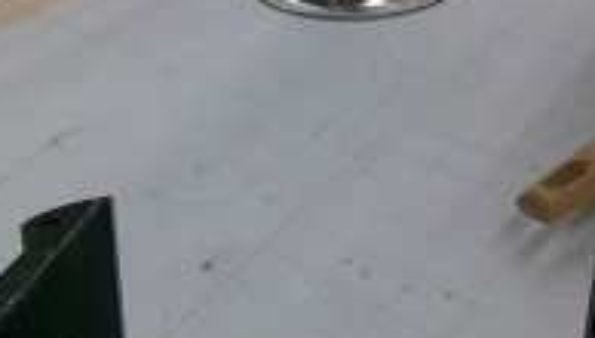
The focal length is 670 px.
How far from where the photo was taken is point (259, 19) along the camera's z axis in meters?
0.400

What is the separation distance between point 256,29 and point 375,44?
0.072 metres

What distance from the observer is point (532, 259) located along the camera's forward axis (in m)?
0.243

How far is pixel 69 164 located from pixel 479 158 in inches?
7.28

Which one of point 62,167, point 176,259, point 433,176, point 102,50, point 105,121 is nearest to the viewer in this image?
point 176,259

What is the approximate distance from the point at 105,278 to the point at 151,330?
0.143m

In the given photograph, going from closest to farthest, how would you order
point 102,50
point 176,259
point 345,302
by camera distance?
point 345,302
point 176,259
point 102,50

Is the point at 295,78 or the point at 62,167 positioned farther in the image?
the point at 295,78

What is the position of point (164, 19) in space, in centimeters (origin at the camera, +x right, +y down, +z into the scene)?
(-8.1, -9.0, 41.0)

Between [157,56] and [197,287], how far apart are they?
0.174m

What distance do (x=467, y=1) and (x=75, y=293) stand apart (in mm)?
357

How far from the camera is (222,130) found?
0.319 metres

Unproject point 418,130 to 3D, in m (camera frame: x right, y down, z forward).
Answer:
(0.055, -0.017, 0.307)

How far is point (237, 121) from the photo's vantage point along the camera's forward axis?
1.062 ft

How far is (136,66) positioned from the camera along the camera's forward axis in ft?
1.213

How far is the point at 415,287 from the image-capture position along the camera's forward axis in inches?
9.34

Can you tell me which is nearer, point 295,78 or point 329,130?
point 329,130

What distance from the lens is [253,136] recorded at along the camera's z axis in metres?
0.313

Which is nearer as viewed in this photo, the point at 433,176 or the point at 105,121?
the point at 433,176

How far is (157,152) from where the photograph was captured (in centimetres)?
31.0

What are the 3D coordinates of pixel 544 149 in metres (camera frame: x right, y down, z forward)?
(0.107, -0.008, 0.290)

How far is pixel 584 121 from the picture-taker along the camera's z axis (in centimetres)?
30.3

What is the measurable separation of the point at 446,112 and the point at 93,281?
0.250 m
